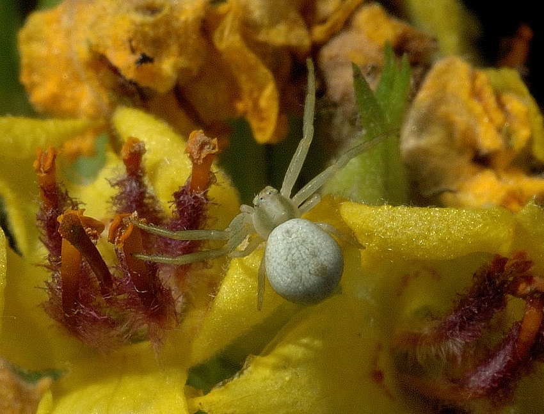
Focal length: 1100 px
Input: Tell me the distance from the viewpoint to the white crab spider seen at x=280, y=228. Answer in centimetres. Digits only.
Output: 5.7
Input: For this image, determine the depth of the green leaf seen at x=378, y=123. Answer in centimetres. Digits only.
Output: 5.6
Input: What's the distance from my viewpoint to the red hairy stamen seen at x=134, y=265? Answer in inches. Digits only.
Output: 2.1
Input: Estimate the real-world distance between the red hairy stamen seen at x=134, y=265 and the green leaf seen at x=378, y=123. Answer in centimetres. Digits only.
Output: 1.4
